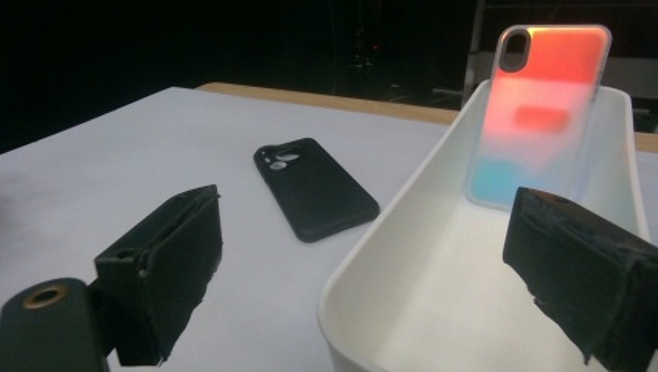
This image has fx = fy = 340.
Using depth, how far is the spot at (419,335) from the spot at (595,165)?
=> about 193 mm
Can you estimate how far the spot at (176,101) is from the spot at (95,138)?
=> about 151 mm
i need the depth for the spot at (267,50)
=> about 1578 mm
